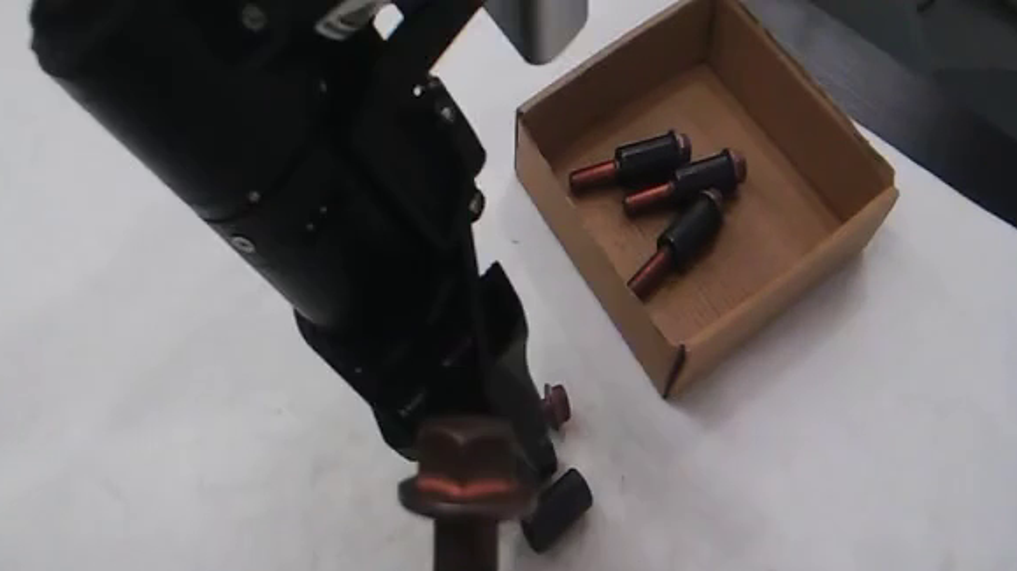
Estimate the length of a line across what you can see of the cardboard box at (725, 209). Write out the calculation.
Physical span ≈ 14.7 cm
Edge pixels: (610, 48), (792, 302)
Span in pixels = √((792 − 610)² + (302 − 48)²) = 312 px
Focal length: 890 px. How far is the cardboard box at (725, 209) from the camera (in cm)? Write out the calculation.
Distance = focal length × physical span / span in pixels = 890 × 14.7 / 312 = 41.9 cm
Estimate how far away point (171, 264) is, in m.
0.417
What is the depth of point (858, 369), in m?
0.382
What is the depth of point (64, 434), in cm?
39.2
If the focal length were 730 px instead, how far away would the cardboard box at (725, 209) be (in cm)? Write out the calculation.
Distance = focal length × physical span / span in pixels = 730 × 14.7 / 312 = 34.4 cm
